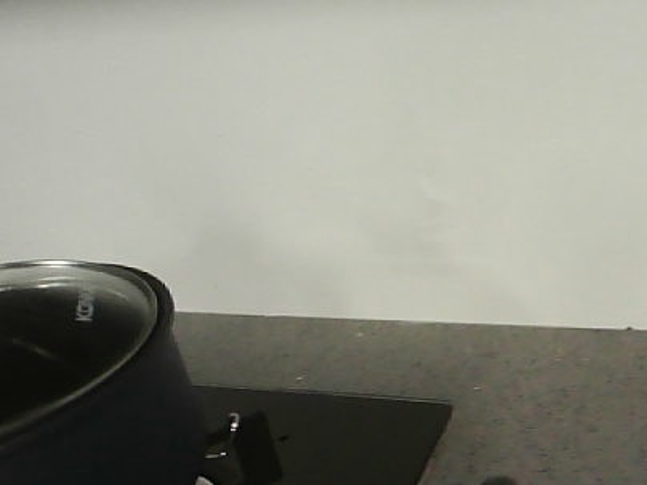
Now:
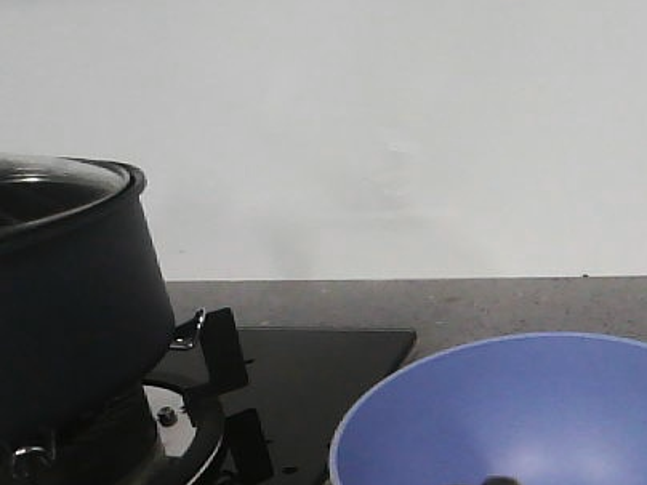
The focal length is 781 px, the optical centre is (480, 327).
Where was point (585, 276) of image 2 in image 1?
[629, 329]
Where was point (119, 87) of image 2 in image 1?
[146, 129]
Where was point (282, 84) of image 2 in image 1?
[313, 131]
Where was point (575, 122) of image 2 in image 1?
[621, 179]
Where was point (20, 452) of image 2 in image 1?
out of view
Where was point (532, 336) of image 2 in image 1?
out of view
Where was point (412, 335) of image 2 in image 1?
[448, 408]
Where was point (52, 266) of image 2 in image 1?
[78, 436]
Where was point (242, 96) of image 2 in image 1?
[272, 142]
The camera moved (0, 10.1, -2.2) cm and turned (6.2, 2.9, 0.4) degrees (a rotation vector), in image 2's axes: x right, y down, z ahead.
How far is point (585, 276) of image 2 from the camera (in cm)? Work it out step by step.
Match in image 1: (629, 329)
Lens distortion: small
Without the rotation = (629, 329) rotated by (-6.2, -2.9, -0.4) degrees = (589, 413)
Parallax in y = 413 − 276 = 137 px
Pixels from centre = 413 − 327 = 86 px
Depth = (focal length × move down − pixels from centre × move ahead) / parallax = (781 × 10.1 − 86 × (-2.2)) / 137 = (7888.1 − (-189.2)) / 137 = 8077.3 / 137 = 59.0 cm
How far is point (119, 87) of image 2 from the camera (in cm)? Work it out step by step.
Match in image 1: (146, 129)
Lens distortion: small
Without the rotation = (146, 129) rotated by (-6.2, -2.9, -0.4) degrees = (105, 216)
Parallax in y = 216 − 87 = 129 px
Pixels from centre = 216 − 327 = -111 px
Depth = (focal length × move down − pixels from centre × move ahead) / parallax = (781 × 10.1 − (-111) × (-2.2)) / 129 = (7888.1 − 244.2) / 129 = 7643.9 / 129 = 59.3 cm
